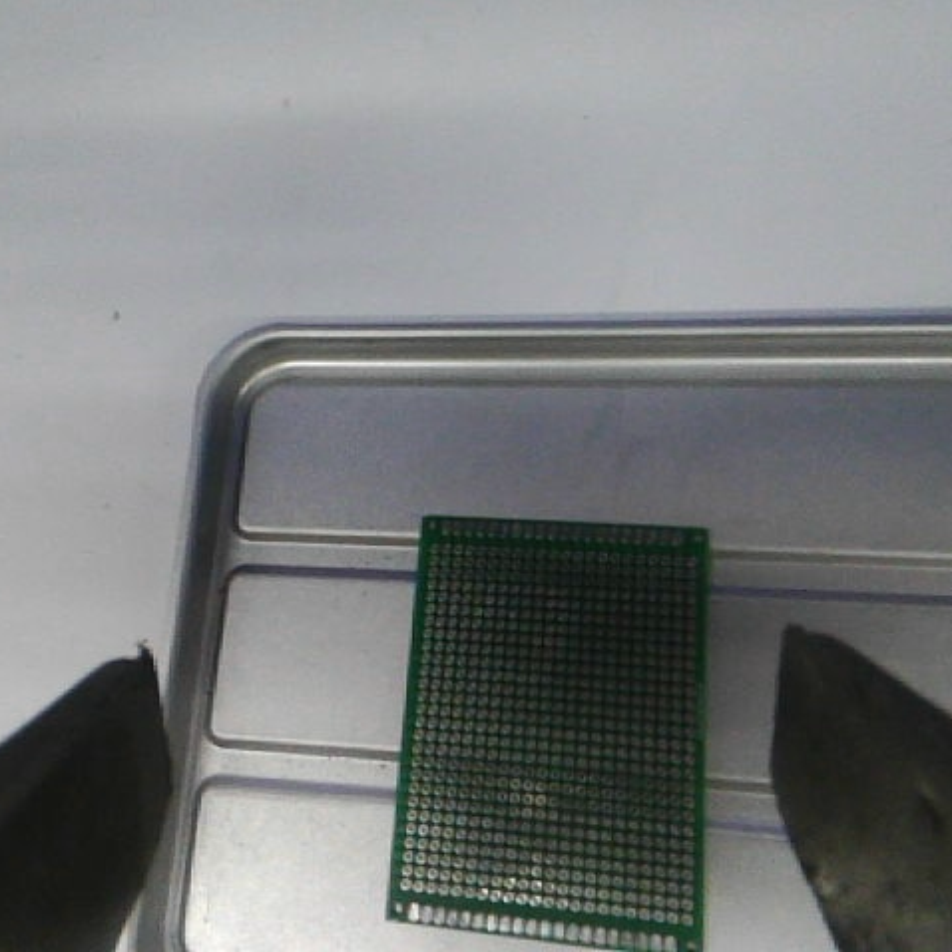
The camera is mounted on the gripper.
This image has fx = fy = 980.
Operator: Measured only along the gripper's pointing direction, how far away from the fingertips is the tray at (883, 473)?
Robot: 0.090 metres
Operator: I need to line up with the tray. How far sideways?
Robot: Right by 0.085 metres
